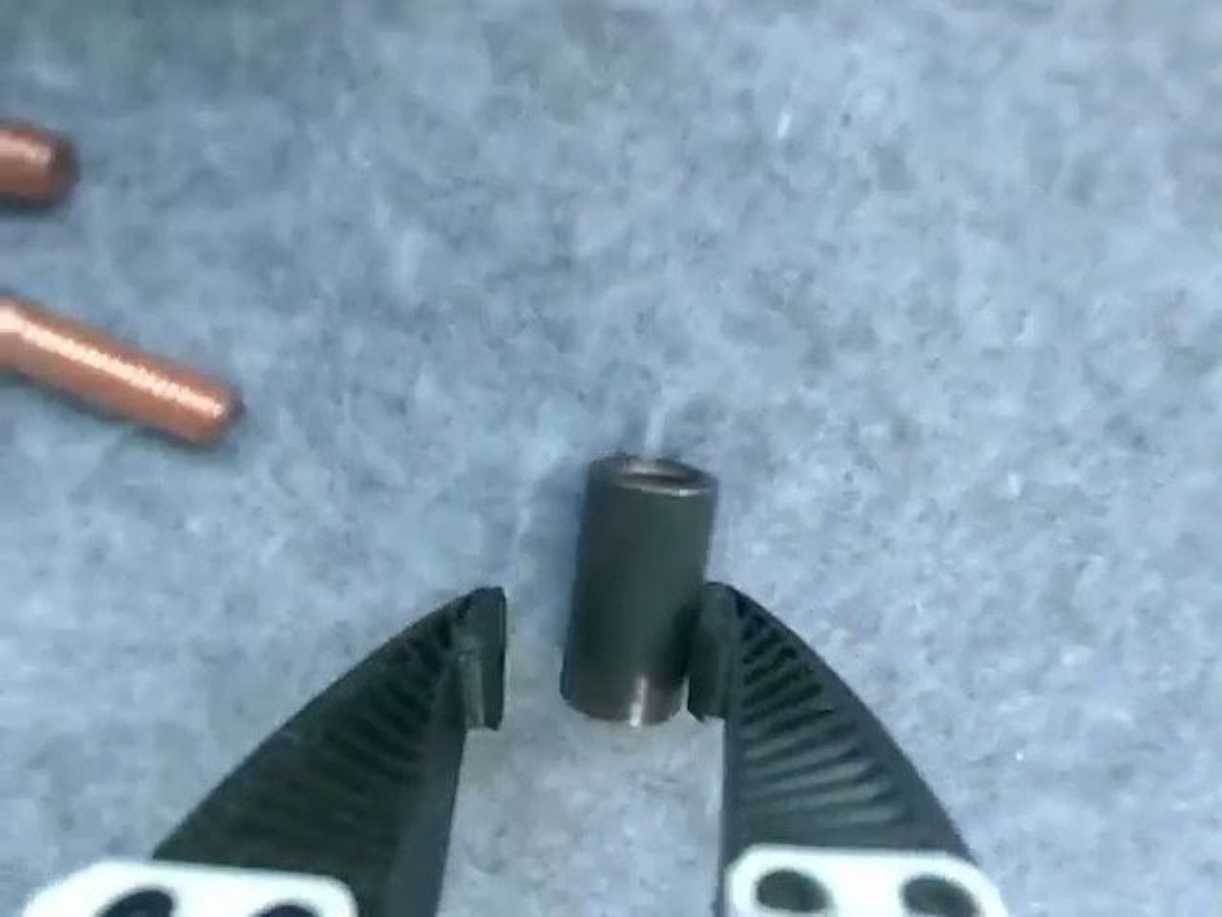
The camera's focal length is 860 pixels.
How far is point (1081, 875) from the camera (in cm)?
15.0
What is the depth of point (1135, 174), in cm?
12.7
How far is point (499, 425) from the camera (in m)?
0.132
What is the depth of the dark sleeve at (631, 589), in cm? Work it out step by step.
Actual span ≈ 1.9 cm
Edge pixels: (573, 582), (698, 597)
Apparent span = √((698 − 573)² + (597 − 582)²) = 126 px
Depth = focal length × actual span ÷ apparent span = 860 × 1.9 ÷ 126 = 13.0 cm
